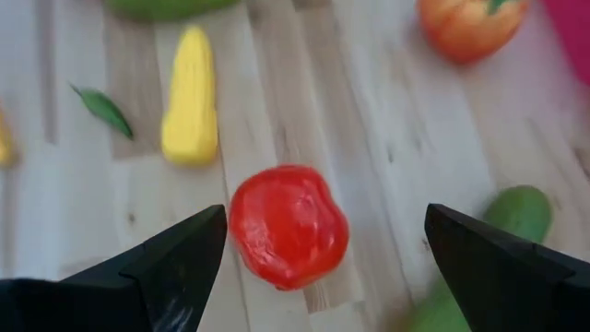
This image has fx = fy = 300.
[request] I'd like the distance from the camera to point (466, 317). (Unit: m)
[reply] 0.085 m
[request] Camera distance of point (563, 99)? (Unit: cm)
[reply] 26.7 cm
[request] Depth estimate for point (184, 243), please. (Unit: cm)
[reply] 7.5 cm
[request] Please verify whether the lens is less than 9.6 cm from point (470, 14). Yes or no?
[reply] No
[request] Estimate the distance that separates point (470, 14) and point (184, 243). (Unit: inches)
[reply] 10.0 in
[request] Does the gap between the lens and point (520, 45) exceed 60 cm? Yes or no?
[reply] No
